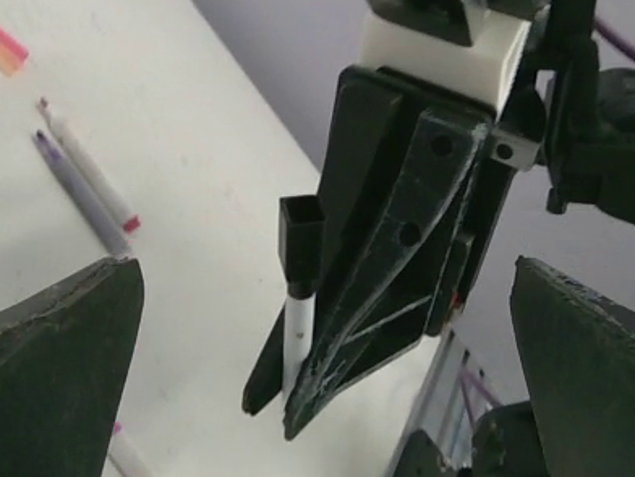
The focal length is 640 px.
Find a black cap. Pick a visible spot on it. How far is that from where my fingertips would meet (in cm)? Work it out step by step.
Where the fingertips would meet: at (323, 272), depth: about 14.9 cm
Black cap: at (302, 221), depth: about 17.8 cm
Forward = object depth - fingertip depth = 17.8 - 14.9 = 2.9 cm
Right of the fingertips: about -0.6 cm
Down from the fingertips: about -1.1 cm
Distance = sqrt(forward^2 + right^2 + down^2) = sqrt(2.9^2 + (-0.6)^2 + (-1.1)^2) = 3.2 cm
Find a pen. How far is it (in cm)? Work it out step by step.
Pixel: (122, 213)
Edges: (39, 104), (134, 229)
Span in pixels = sqrt((134 - 39)^2 + (229 - 104)^2) = 157 px
Real span: about 11.0 cm
Depth = focal length * real span / span in pixels = 640 * 11.0 / 157 = 44.8 cm
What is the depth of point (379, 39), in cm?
23.8
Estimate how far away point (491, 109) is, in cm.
23.1
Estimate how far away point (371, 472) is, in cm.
49.2
